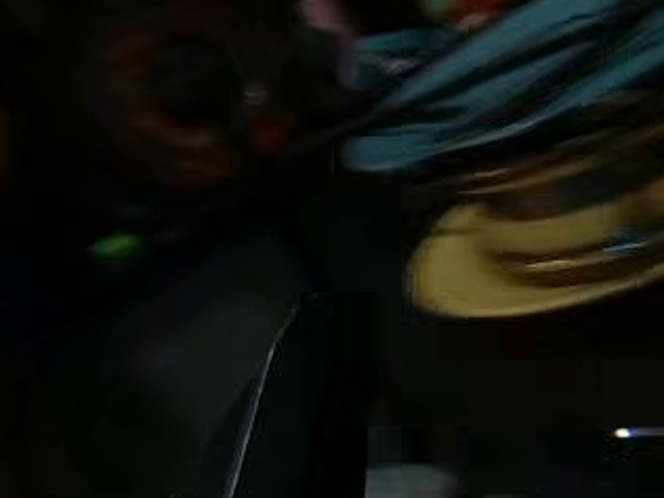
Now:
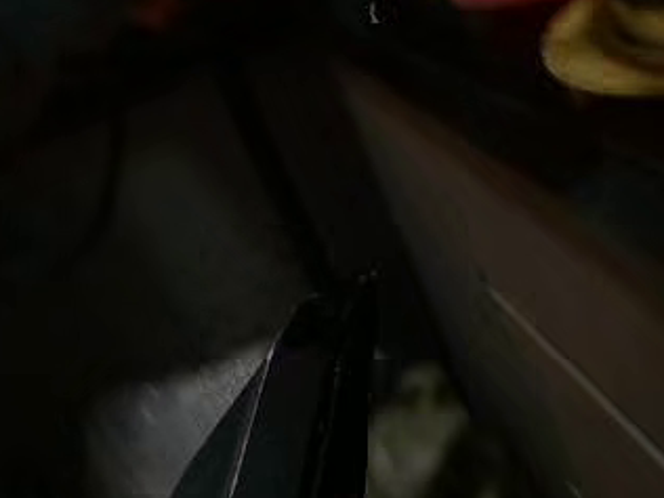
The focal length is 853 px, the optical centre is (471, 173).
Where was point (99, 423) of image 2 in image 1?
out of view
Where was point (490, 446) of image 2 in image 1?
out of view
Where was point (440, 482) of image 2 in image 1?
out of view
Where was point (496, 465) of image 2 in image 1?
out of view
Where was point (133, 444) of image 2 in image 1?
out of view
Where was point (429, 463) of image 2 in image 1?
out of view
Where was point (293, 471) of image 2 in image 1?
on the gripper
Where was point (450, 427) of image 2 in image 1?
out of view
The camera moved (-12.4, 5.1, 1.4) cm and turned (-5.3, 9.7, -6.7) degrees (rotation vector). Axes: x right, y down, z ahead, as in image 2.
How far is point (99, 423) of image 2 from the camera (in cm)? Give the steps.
Same point in image 1: out of view, so can't triangulate
Depth ≈ 96.9 cm
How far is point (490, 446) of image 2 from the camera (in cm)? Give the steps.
Same point in image 1: out of view, so can't triangulate
Depth ≈ 93.8 cm
